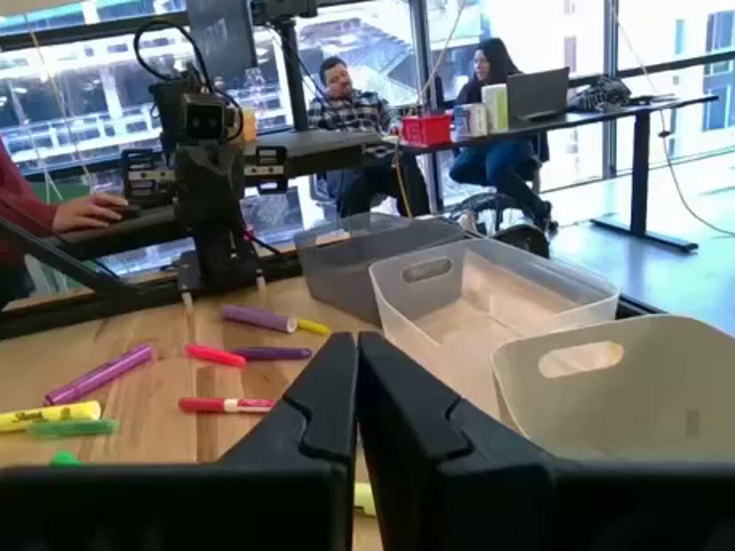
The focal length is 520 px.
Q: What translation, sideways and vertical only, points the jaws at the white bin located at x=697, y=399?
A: 234 millimeters to the right, then 139 millimeters down.
